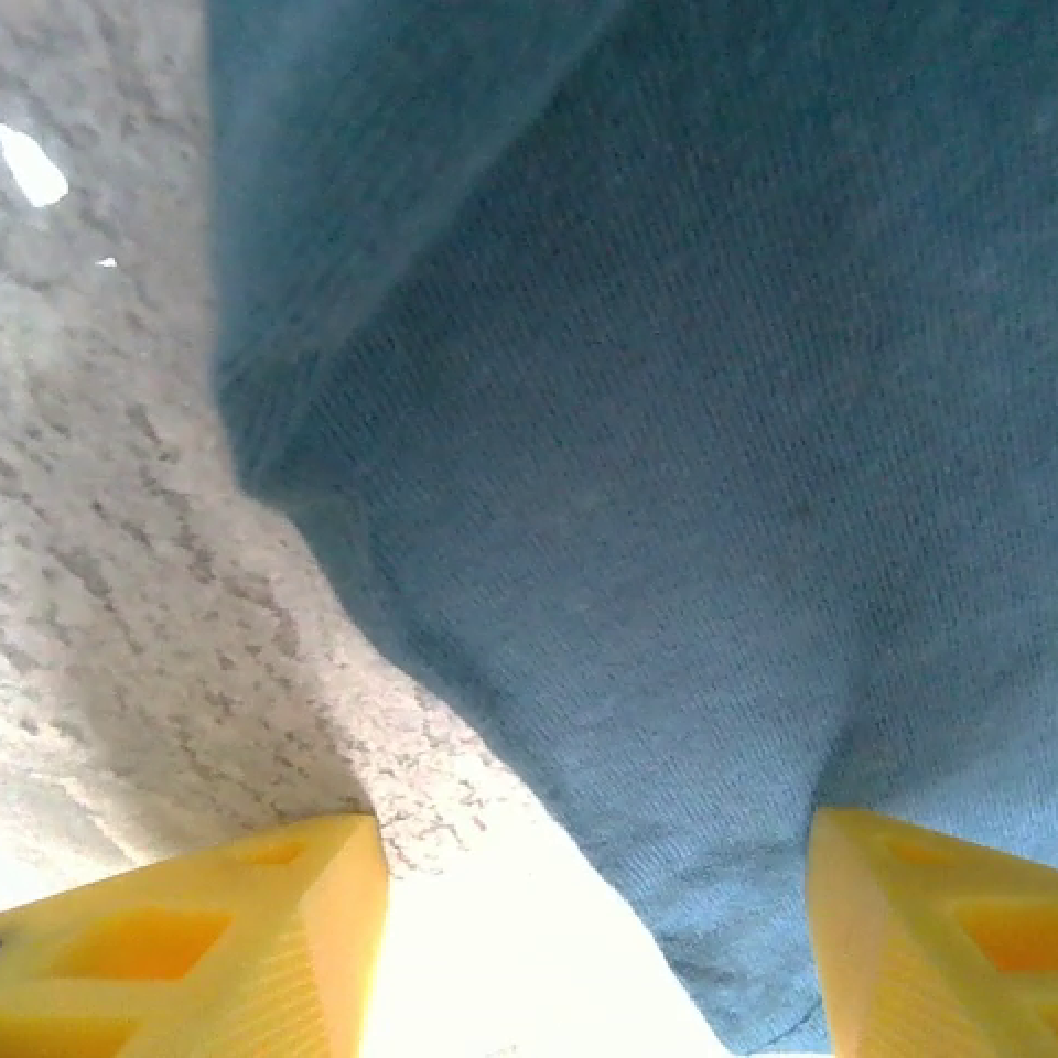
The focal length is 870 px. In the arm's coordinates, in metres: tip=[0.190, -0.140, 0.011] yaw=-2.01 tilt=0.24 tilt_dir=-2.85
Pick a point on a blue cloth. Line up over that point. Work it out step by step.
Blue cloth: at (754, 386)
Going straight down, the gripper lands at: (593, 855)
Gap right in the image ≈ 0.012 m
Gap up in the image ≈ 0.053 m
Image right, in the arm's axes = (cos(yaw), sin(yaw)) = (cos(-2.01), sin(-2.01)) = (-0.425, -0.905)
Image up, in the arm's axes = (-sin(yaw), cos(yaw)) = (0.905, -0.425)
Move = gap right × image right + gap up × image up = 0.012 × (-0.425, -0.905) + 0.053 × (0.905, -0.425) = (0.043, -0.033) m
Goal = tip + move = (0.190, -0.140) + (0.043, -0.033) = (0.233, -0.173) m
Length of the move = √(0.043² + (-0.033)²) = 0.054 m
Already lined up (within 0.02 m)? 0.054 ≥ 0.02, so no
